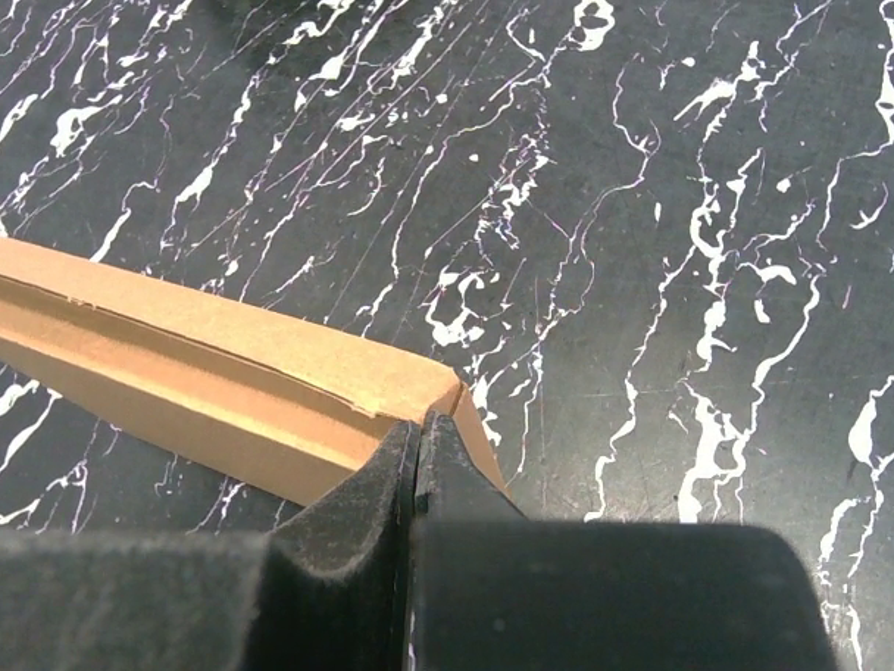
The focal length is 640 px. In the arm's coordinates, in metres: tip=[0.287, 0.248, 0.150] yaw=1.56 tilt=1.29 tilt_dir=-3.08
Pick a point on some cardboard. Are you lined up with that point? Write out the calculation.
Cardboard: at (247, 387)
Going straight down, the gripper lands at: (511, 518)
Gap right in the picture ≈ -0.049 m
Gap up in the picture ≈ 0.016 m
Picture right, in the arm's axes = (cos(yaw), sin(yaw)) = (cos(1.56), sin(1.56)) = (0.011, 1.000)
Picture up, in the arm's axes = (-sin(yaw), cos(yaw)) = (-1.000, 0.011)
Move = gap right × picture right + gap up × picture up = -0.049 × (0.011, 1.000) + 0.016 × (-1.000, 0.011) = (-0.017, -0.049) m
New position = tip + move = (0.287, 0.248) + (-0.017, -0.049) = (0.270, 0.199) m
Distance to move = √((-0.017)² + (-0.049)²) = 0.052 m
Lined up (within 0.02 m)? 0.052 ≥ 0.02, so no
